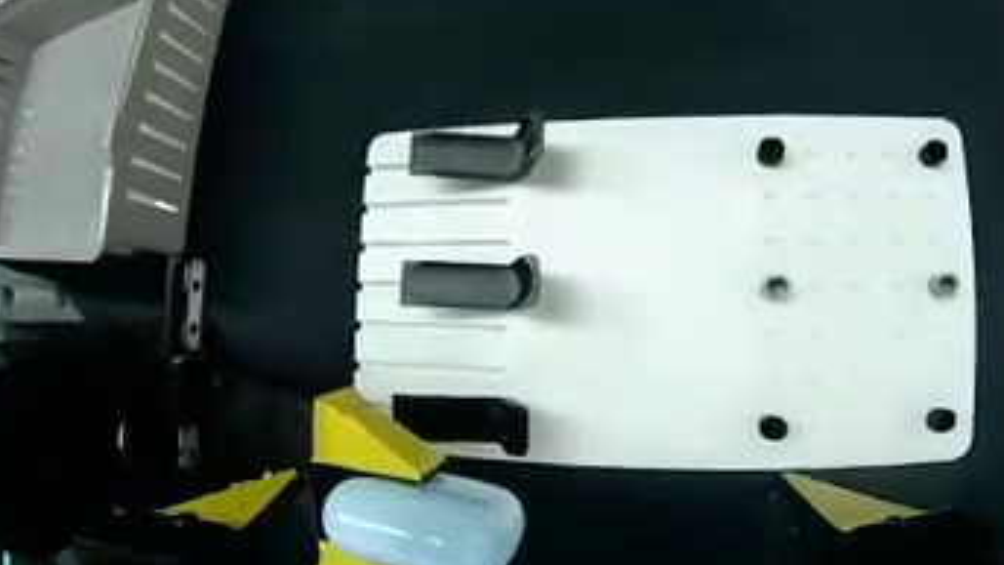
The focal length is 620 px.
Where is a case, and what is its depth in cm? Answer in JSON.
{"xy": [420, 531], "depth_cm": 14.6}
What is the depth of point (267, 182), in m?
0.339
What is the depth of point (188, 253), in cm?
34.9
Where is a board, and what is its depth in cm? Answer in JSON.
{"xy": [674, 288], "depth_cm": 26.7}
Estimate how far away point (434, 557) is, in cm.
14.3
